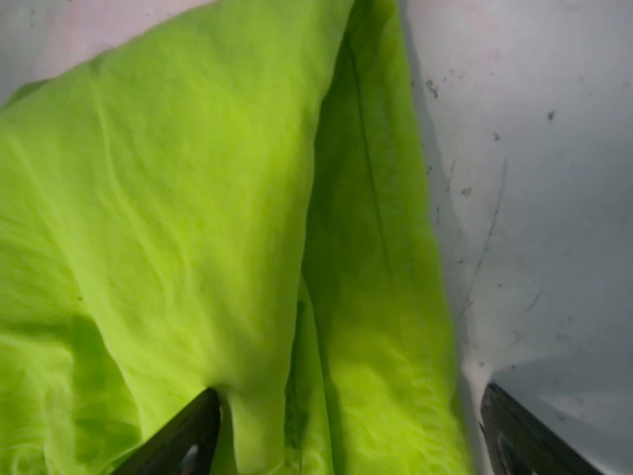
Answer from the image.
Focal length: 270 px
**Which is the closer of the two, pixel (592, 103) or pixel (37, 230)?**
It looks like pixel (592, 103) is nearer.

**Give the depth of pixel (237, 318) relative to the camera.**
It's about 0.087 metres away.

**If I'm looking through this camera, how far away is pixel (614, 136)?**
0.066 metres from the camera.

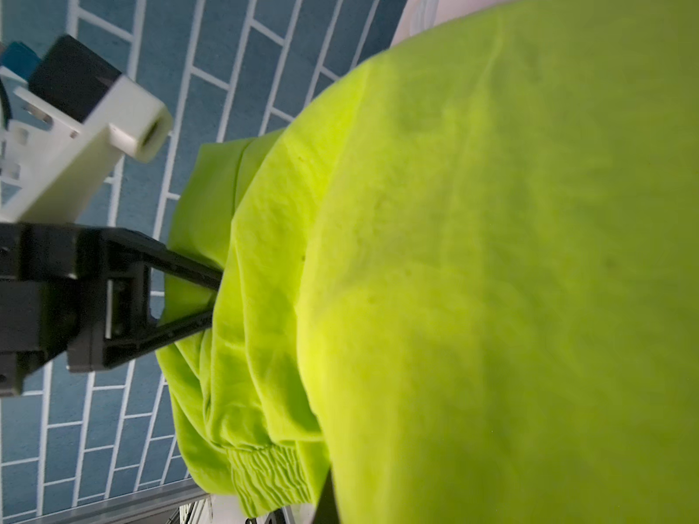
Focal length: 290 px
**Which is the closer of the two, pixel (87, 233) or pixel (317, 84)?**
It looks like pixel (87, 233) is nearer.

**Give the depth of pixel (233, 27) relative to the camera.**
It's about 0.297 metres away.

**If I'm looking through this camera, how far away is pixel (94, 476)?**
0.496 metres from the camera.

